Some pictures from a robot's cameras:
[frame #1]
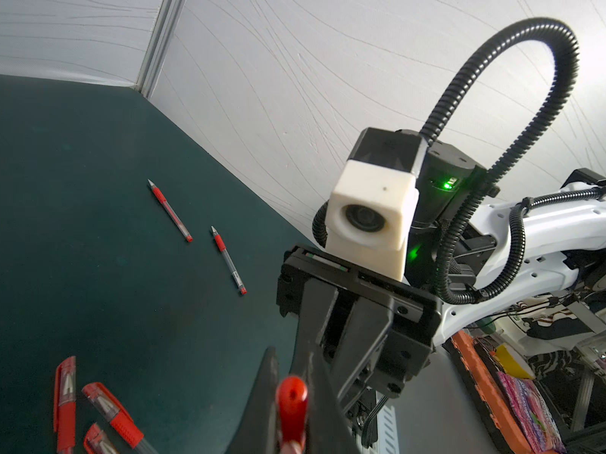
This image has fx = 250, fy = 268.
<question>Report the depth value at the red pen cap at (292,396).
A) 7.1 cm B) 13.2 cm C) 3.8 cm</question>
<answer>A</answer>
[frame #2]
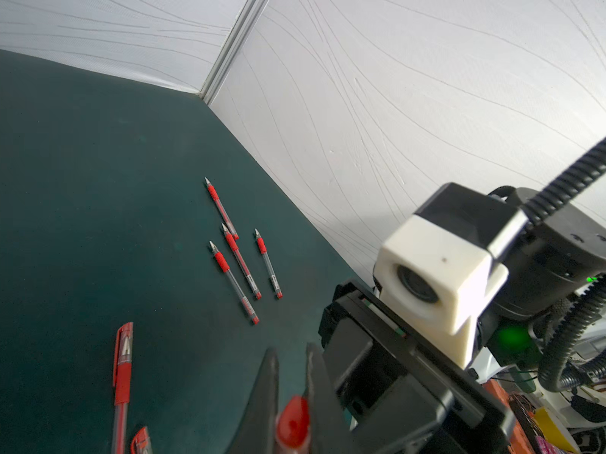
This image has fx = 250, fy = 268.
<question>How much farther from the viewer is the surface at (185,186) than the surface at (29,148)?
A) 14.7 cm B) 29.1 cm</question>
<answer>A</answer>
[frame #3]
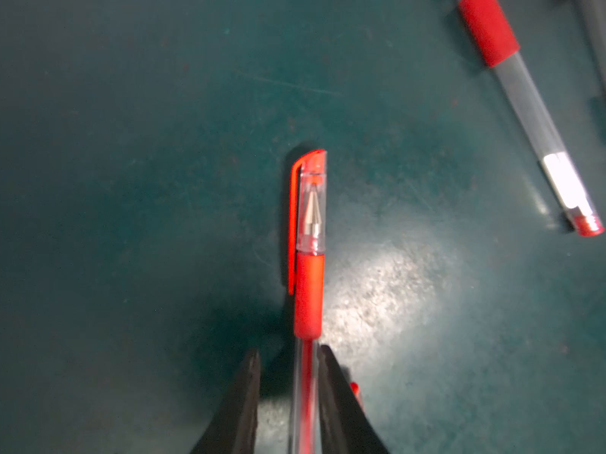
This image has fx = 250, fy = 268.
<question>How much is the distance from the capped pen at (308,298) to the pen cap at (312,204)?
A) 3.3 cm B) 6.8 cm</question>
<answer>A</answer>
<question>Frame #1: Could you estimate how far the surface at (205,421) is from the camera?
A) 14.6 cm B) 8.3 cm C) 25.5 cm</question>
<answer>C</answer>
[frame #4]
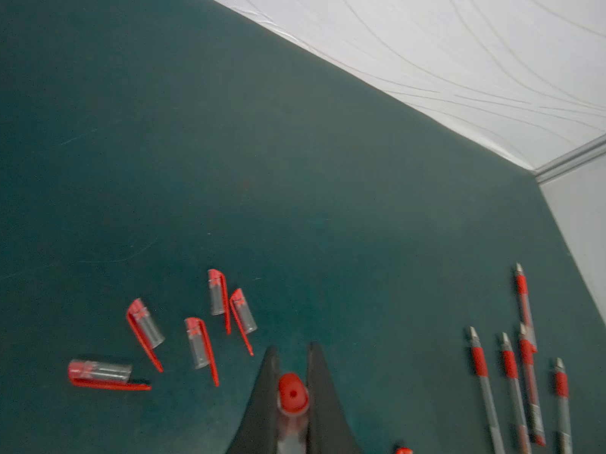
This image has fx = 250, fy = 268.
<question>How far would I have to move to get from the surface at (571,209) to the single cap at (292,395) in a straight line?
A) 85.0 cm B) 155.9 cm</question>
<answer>A</answer>
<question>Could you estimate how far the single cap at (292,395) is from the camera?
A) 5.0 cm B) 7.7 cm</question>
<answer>B</answer>
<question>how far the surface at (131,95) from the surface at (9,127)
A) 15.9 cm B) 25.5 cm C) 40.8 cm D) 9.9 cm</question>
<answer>D</answer>
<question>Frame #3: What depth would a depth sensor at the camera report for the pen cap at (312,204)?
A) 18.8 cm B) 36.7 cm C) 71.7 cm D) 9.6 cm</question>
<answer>D</answer>
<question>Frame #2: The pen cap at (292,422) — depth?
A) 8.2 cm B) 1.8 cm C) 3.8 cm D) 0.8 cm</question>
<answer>A</answer>
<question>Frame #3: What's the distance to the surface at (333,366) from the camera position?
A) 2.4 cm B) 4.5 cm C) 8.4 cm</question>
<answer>C</answer>
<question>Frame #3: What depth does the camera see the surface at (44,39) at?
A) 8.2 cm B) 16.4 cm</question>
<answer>A</answer>
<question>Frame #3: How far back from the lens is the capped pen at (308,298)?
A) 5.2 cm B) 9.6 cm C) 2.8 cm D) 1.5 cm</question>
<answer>B</answer>
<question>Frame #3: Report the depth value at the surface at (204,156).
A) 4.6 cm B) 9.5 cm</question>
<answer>B</answer>
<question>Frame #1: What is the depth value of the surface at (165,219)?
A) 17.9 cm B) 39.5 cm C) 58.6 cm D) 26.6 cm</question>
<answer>B</answer>
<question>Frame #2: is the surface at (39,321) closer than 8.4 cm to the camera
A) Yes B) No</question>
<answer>B</answer>
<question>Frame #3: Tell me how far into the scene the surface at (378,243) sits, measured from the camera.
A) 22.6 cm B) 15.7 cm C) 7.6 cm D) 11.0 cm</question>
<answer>D</answer>
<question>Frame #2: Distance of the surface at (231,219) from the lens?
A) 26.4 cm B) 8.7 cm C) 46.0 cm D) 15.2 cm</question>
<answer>C</answer>
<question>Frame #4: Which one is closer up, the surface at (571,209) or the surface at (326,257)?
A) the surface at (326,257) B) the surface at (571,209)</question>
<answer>A</answer>
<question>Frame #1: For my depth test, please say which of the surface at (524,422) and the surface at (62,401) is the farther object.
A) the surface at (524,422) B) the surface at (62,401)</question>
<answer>A</answer>
